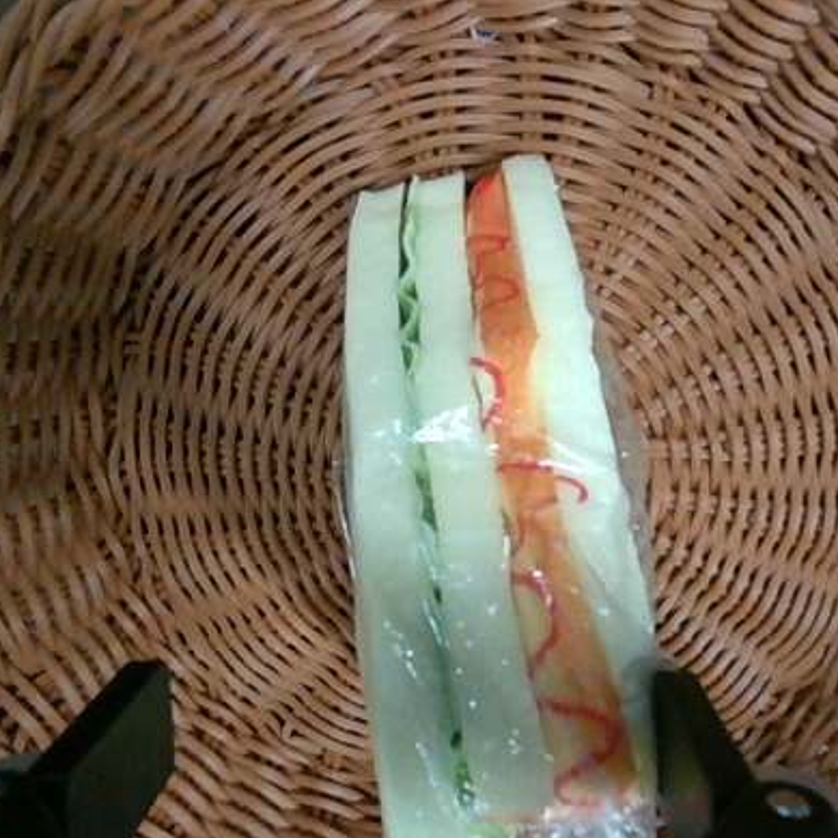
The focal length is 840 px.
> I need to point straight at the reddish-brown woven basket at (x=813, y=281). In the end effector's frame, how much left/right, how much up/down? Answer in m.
right 0.100 meters and up 0.079 meters
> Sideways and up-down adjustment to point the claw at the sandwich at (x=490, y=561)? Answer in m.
right 0.015 meters and up 0.032 meters
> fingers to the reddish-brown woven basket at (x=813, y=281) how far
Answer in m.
approximately 0.143 meters
